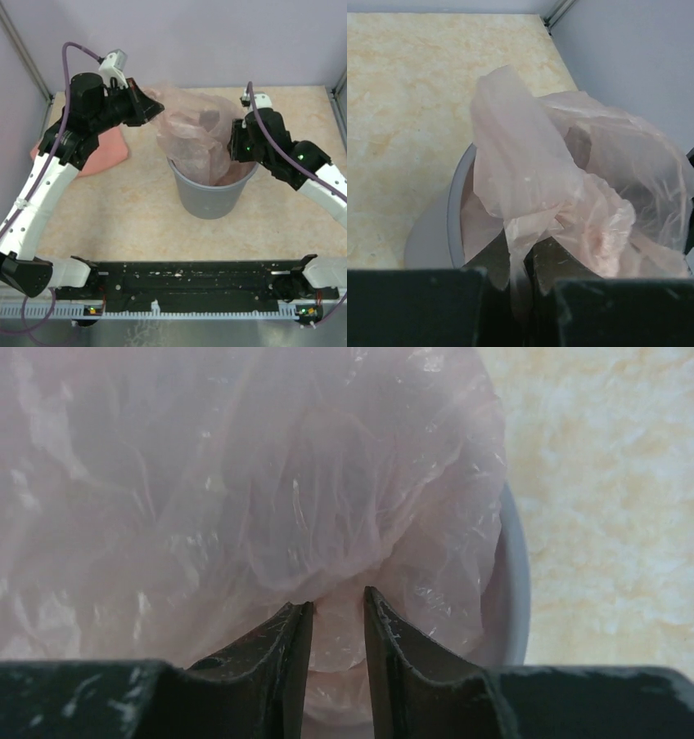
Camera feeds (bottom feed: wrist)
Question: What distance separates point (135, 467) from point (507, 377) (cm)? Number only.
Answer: 40.6

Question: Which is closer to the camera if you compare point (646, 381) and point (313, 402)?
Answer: point (313, 402)

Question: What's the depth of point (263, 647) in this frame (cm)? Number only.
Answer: 8.4

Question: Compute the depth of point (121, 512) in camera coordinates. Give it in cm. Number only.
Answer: 15.4

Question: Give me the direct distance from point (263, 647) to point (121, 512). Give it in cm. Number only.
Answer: 11.3

